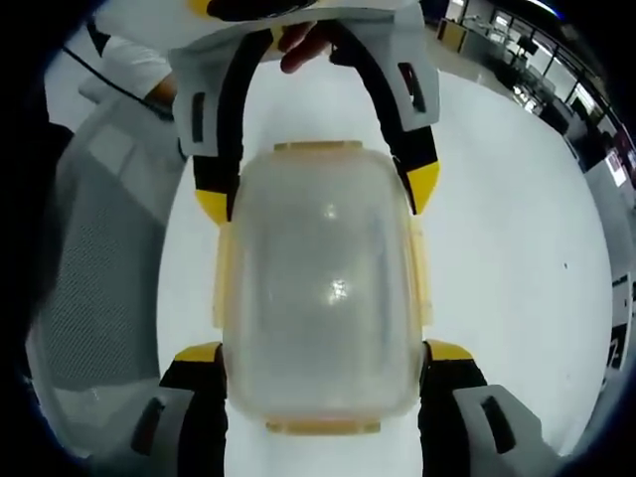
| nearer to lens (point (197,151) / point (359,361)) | point (197,151) |
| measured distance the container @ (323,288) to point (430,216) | 14 centimetres |
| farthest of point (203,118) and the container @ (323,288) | the container @ (323,288) |
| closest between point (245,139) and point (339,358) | point (339,358) |
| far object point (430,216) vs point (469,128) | point (469,128) |
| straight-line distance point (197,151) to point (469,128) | 37 centimetres |
